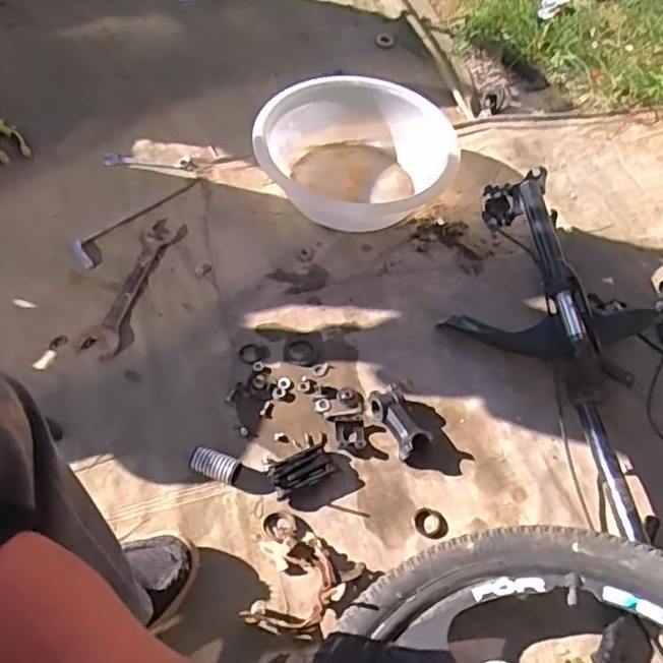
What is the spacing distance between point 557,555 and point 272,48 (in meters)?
1.074

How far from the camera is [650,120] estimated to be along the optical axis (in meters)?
1.245

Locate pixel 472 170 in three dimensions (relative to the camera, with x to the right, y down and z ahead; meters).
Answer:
(0.254, -0.291, 1.126)

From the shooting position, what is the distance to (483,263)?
1.021 meters

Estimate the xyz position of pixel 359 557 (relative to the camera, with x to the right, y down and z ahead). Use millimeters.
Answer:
(34, 273, 752)

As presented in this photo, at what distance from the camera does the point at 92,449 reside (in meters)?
0.798

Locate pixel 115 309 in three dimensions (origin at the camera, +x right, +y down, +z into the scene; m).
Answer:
(-0.319, -0.032, 0.921)

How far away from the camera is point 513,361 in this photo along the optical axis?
886mm

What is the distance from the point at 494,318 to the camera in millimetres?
967

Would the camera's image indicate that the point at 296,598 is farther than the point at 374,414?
No

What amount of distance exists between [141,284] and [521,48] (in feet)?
3.041

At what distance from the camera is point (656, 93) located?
1.285m

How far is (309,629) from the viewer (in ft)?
2.272

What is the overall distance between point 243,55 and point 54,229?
1.756 ft

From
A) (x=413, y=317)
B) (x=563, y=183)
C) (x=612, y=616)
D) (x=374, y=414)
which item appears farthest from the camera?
(x=563, y=183)

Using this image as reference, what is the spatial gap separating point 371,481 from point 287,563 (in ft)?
0.492

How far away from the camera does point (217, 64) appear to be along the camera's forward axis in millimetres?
1229

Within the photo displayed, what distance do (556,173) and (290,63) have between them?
22.46 inches

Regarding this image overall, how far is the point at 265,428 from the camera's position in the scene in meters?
0.838

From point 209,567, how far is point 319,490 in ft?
0.525

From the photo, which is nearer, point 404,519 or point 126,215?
point 404,519

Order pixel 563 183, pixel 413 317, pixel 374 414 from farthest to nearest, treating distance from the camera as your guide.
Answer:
pixel 563 183 → pixel 413 317 → pixel 374 414

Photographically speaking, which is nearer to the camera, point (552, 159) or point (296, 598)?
point (296, 598)
